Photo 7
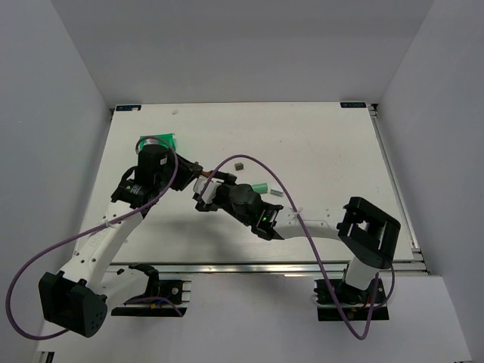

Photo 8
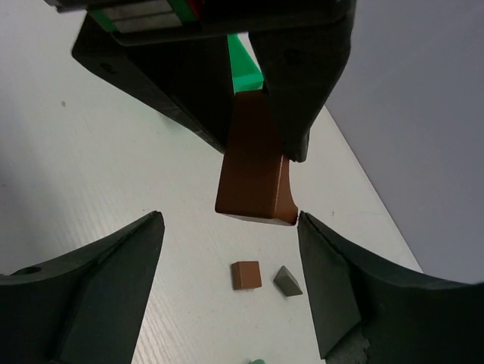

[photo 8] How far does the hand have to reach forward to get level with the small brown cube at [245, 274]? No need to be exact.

5 cm along the approach axis.

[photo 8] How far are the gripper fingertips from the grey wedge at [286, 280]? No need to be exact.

I estimate 24 cm.

